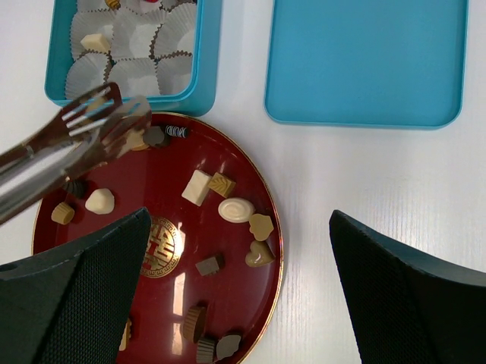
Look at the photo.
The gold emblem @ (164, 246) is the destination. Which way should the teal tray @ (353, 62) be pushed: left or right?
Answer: Left.
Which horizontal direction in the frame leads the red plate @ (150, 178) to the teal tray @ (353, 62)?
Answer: Right.
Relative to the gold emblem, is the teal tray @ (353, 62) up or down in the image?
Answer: Up.
